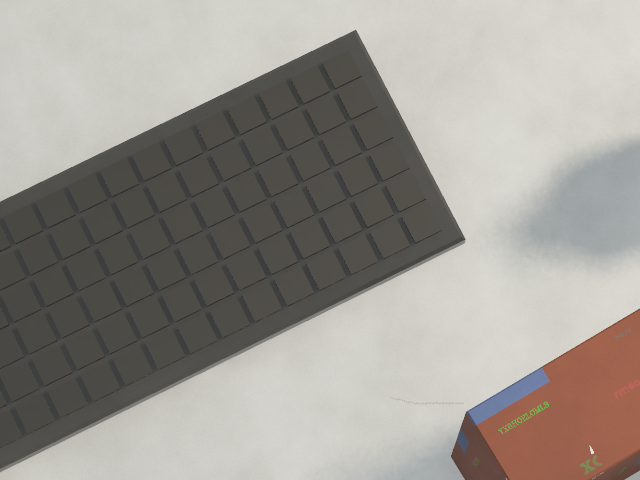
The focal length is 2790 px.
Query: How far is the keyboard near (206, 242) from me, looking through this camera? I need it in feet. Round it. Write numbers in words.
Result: Five feet
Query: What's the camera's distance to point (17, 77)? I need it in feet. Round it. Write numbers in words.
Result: Five feet
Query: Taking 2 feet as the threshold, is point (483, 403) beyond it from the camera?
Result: Yep
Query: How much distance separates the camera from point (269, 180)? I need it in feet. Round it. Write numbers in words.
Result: Five feet
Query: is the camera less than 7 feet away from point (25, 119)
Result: Yep
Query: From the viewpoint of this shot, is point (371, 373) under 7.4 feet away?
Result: Yep
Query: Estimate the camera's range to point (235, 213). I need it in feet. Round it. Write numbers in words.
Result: Five feet
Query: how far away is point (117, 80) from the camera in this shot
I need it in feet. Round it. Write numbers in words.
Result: Five feet
